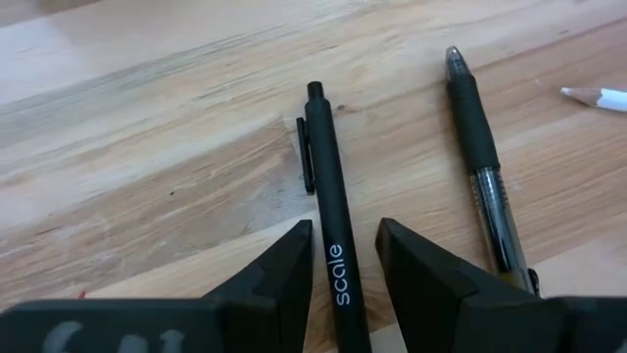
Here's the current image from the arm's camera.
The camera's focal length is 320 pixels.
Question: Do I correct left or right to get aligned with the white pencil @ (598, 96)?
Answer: right

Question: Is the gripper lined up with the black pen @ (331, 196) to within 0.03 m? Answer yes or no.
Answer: yes

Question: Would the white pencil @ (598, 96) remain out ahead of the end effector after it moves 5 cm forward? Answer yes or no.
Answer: no

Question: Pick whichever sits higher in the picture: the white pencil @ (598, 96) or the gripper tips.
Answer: the white pencil @ (598, 96)

